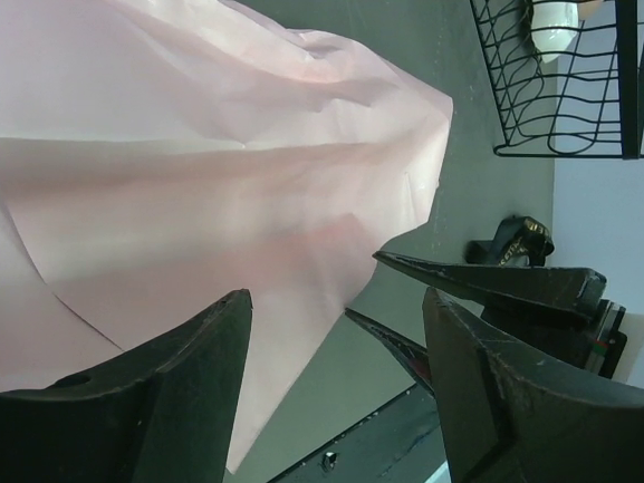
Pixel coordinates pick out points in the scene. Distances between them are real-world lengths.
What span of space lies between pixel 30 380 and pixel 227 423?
13.4 centimetres

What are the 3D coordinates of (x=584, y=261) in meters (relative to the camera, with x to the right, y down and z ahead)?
(0.483, 0.037, 0.785)

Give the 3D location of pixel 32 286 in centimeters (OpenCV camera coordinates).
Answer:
(-13.0, 2.0, 19.7)

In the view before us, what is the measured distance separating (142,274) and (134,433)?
17.9 cm

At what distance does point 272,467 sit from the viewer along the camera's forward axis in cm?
31.4

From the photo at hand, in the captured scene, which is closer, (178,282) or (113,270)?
(113,270)

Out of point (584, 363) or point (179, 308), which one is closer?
point (584, 363)

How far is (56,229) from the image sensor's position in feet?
0.66

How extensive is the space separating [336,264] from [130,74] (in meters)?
0.19

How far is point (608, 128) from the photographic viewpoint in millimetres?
721

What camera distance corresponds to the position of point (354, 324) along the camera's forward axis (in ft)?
1.22

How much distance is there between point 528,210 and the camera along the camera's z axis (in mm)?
664

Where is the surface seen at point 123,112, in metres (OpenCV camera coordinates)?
(-0.097, -0.063, 0.215)

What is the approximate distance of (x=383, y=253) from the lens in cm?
26.0

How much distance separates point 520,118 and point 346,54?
1.382 ft

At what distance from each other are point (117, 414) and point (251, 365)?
23.4 cm

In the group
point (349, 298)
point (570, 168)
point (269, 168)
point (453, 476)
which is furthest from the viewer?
point (570, 168)

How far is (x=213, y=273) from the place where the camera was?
26.6 centimetres

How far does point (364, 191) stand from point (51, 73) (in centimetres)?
21.0

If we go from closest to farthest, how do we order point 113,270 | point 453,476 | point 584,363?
point 453,476 < point 584,363 < point 113,270

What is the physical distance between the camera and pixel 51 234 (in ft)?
0.66

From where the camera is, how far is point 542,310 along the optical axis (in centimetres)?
19.6
